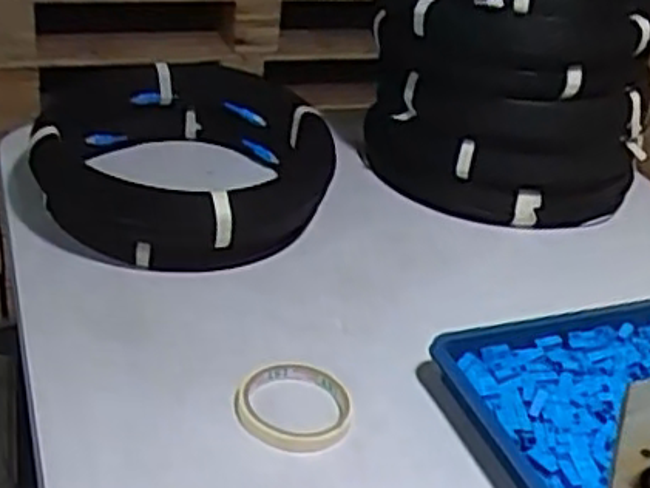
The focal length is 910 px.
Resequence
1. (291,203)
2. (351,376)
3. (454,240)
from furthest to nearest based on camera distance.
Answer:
(454,240) → (291,203) → (351,376)

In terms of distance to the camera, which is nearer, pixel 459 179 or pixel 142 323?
pixel 142 323

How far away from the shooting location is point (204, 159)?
1053 mm

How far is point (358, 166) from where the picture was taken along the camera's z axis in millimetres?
1048

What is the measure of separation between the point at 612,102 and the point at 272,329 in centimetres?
42.2

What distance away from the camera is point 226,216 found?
809 millimetres

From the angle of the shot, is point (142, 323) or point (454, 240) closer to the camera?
point (142, 323)

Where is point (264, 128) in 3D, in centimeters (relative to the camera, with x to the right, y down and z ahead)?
(-6.6, -12.7, 100.6)

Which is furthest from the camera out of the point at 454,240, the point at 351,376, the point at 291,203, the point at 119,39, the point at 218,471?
the point at 119,39

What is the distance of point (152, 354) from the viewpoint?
0.743m

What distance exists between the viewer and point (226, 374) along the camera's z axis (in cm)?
72.9

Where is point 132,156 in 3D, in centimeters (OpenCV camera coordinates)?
(-21.7, -9.8, 101.9)

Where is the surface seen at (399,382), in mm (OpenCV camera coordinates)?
(61, 114, 757)

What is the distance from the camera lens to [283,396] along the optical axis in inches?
28.44

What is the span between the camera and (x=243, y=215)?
0.825 m

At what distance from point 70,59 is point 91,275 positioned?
2.609 feet

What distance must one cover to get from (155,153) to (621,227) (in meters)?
0.518

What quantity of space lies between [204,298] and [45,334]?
14.2 cm

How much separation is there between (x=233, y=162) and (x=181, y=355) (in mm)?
354

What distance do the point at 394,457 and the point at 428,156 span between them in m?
0.393

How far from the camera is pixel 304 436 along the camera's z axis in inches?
27.10

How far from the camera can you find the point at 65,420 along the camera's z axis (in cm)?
67.5
